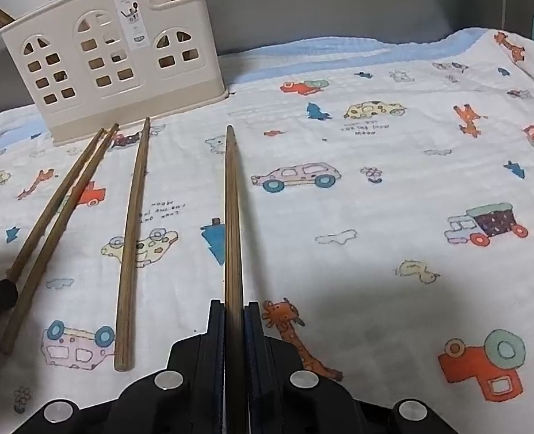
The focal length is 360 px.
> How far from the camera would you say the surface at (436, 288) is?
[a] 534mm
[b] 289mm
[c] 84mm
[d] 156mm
[d]
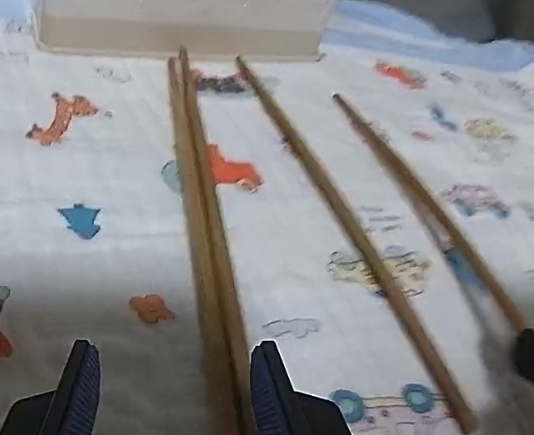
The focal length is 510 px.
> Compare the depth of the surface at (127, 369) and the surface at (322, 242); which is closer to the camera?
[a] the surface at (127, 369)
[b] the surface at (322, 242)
[a]
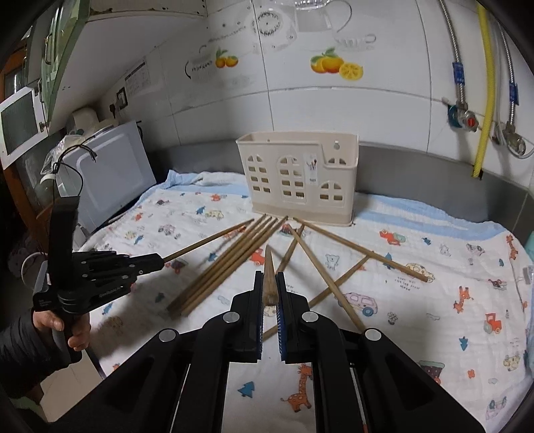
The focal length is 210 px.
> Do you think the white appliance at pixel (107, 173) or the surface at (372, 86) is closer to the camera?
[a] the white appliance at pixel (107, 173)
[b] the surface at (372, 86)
[b]
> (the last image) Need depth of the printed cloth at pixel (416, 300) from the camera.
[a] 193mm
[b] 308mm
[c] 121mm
[a]
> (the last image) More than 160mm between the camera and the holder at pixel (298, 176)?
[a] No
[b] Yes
[b]
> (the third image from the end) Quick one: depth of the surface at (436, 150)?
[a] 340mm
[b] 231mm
[b]
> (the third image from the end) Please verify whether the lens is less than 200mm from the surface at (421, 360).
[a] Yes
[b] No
[a]
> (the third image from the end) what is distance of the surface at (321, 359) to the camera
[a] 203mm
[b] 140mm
[b]
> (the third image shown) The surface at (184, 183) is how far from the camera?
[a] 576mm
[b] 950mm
[a]
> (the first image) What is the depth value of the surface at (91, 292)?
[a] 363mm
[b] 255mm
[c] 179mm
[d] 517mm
[c]
